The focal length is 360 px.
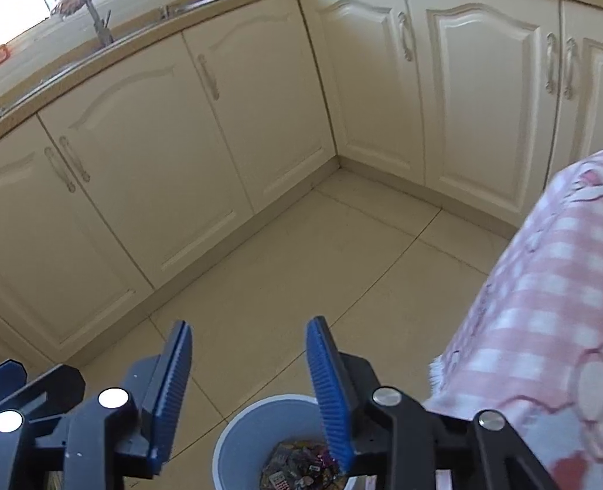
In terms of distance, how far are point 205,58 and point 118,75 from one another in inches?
9.94

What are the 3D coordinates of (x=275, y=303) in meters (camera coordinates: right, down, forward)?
(-0.075, 0.174, 1.069)

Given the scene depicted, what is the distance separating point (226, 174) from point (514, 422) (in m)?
1.072

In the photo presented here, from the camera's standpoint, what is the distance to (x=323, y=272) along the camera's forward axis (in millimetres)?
1120

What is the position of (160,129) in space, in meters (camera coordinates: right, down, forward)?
(-0.369, -0.309, 0.874)

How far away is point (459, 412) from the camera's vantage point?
0.143 m

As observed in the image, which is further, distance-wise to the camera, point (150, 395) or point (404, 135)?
point (404, 135)

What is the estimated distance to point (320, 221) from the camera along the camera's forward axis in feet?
4.191

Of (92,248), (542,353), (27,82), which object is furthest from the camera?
(27,82)

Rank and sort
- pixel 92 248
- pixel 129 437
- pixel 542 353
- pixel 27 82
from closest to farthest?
1. pixel 129 437
2. pixel 542 353
3. pixel 92 248
4. pixel 27 82

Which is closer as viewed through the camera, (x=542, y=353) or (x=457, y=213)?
(x=542, y=353)

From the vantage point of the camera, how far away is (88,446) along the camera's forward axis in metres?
0.055

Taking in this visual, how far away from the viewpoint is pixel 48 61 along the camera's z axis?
968 millimetres

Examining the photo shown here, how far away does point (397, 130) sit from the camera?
3.630 ft

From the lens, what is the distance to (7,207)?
65.9cm

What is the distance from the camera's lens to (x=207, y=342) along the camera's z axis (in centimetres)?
101.3

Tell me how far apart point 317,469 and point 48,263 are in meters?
0.849

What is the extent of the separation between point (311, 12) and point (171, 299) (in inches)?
41.85

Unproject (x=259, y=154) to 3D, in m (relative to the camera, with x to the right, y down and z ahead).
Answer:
(-0.134, -0.297, 1.155)

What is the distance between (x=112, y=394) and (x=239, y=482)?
65.0 cm

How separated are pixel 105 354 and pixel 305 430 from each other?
756 millimetres

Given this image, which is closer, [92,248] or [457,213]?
[92,248]

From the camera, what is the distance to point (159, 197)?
3.164 feet
